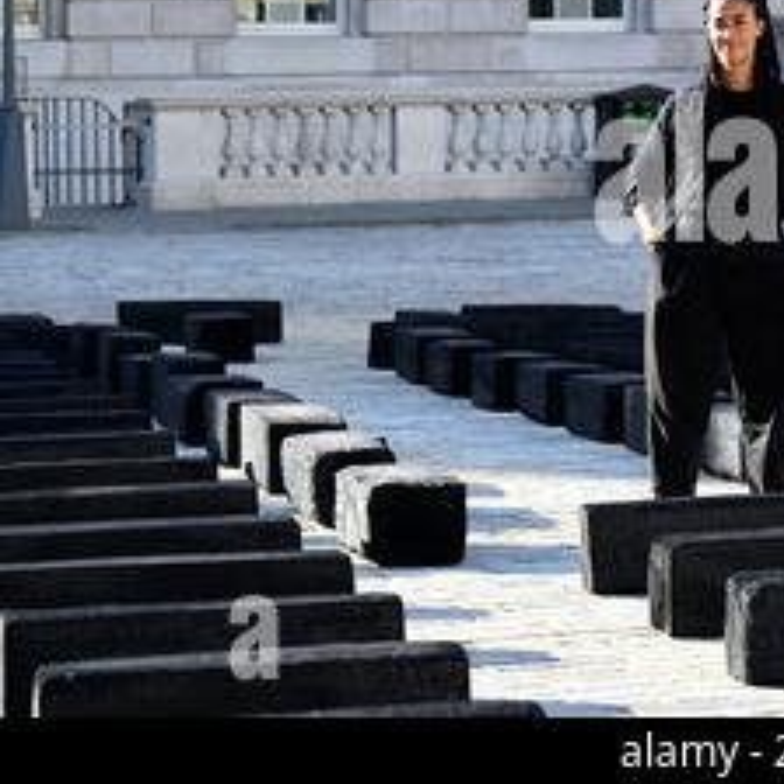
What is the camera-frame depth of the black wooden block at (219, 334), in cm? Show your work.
Edges: (184, 338), (255, 339)
Actual size across the line of sight ≈ 34.6 cm
Apparent size = √((255 − 184)² + (339 − 338)²) = 71 px
Focal length ≈ 4780 px
Depth = focal length × actual size ÷ apparent size = 4780 × 34.6 ÷ 71 = 2329.4 cm
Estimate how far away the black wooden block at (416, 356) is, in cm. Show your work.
Edges: (394, 334), (470, 334)
Actual size across the line of sight ≈ 34.9 cm
Apparent size = 470 − 394 = 76 px
Depth = focal length × actual size ÷ apparent size = 4780 × 34.9 ÷ 76 = 2195.0 cm
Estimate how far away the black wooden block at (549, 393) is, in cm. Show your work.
Edges: (517, 370), (600, 370)
Actual size across the line of sight ≈ 34.1 cm
Apparent size = 600 − 517 = 83 px
Depth = focal length × actual size ÷ apparent size = 4780 × 34.1 ÷ 83 = 1963.8 cm
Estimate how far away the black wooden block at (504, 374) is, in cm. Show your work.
Edges: (473, 356), (548, 356)
Actual size across the line of sight ≈ 31.7 cm
Apparent size = 548 − 473 = 75 px
Depth = focal length × actual size ÷ apparent size = 4780 × 31.7 ÷ 75 = 2020.3 cm
